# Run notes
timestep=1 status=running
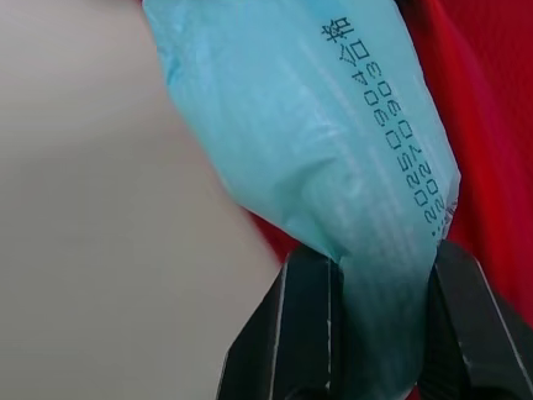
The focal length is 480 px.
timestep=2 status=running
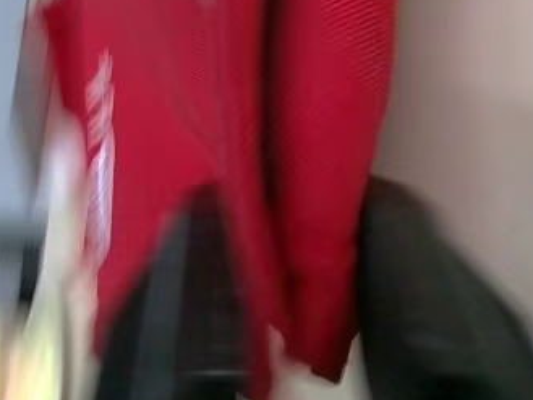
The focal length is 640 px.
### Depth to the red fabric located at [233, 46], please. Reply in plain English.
The distance between the camera and the red fabric located at [233, 46] comes out to 77 mm.

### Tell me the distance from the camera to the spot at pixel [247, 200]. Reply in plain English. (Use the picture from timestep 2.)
Measured from the camera, the spot at pixel [247, 200] is 76 mm away.

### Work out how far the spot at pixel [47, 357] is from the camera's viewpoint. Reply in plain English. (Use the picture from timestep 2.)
The distance between the camera and the spot at pixel [47, 357] comes out to 432 mm.

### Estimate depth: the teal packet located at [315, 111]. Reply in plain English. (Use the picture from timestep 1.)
The estimated depth of the teal packet located at [315, 111] from the camera is 75 mm.

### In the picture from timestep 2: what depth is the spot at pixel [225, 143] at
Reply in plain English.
The spot at pixel [225, 143] lies at roughly 79 mm from the camera.

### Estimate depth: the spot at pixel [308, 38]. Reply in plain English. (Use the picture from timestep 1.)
Relative to the camera, the spot at pixel [308, 38] sits at a depth of 80 mm.

